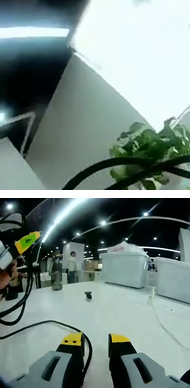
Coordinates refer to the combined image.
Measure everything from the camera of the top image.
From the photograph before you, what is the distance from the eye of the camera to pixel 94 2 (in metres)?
2.812

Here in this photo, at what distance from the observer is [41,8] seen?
8.152ft

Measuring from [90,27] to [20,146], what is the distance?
2.904 metres

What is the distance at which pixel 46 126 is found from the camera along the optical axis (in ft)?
12.815

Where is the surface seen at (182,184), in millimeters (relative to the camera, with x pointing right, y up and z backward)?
(352, -307, -699)

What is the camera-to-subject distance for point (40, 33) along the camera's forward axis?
2.342 metres

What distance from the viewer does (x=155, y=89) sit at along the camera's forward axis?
255.5cm

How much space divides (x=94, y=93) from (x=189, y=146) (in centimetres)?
228.3

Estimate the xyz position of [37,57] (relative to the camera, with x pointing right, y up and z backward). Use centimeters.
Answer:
(-80.2, 55.7, -292.9)

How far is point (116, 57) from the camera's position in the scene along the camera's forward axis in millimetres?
2814

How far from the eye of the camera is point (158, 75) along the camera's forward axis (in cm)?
250.8

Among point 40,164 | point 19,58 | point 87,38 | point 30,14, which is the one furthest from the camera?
point 40,164

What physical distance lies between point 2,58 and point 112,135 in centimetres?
184.5

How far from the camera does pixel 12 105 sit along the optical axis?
316.7 cm

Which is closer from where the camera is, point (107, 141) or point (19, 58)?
point (19, 58)

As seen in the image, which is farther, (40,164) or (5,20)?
(40,164)

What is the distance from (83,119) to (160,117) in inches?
50.04
